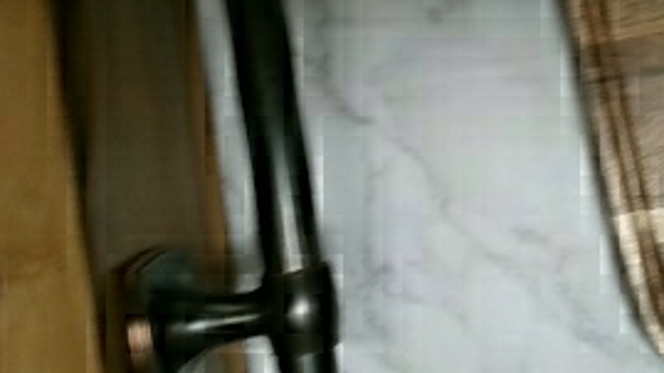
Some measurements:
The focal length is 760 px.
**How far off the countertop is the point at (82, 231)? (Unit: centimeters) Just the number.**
12.4

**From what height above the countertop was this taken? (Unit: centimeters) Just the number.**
33.7

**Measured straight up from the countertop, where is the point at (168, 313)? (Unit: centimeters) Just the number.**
9.3

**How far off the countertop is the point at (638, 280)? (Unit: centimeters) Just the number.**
1.6

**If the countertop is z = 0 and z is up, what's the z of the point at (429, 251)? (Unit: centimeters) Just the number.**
0.0

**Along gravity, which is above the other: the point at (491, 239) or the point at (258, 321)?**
point at (258, 321)

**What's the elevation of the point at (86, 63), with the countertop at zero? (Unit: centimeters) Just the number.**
10.6

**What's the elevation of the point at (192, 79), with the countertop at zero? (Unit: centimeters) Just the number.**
1.6

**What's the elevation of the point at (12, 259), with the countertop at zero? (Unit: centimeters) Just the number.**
12.7

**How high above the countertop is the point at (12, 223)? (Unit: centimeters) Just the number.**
12.7

